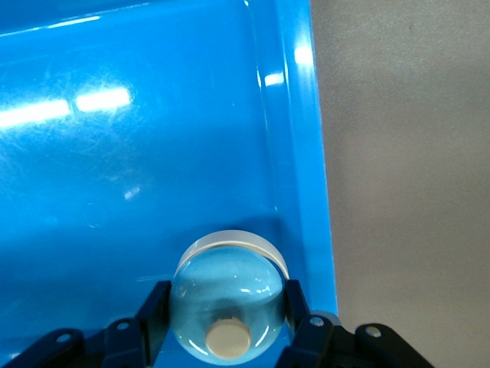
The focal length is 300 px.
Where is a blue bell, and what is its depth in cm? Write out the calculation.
Position in the image: (227, 303)
Edge pixels: (169, 306), (285, 289)
Size in pixels = sqrt((285 - 169)^2 + (306 - 289)^2) = 117 px
Physical size: about 5.5 cm
Depth = focal length * physical size / size in pixels = 300 * 5.5 / 117 = 14.1 cm
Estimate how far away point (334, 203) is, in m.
0.18
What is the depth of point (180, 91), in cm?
16.2
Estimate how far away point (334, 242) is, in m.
0.19
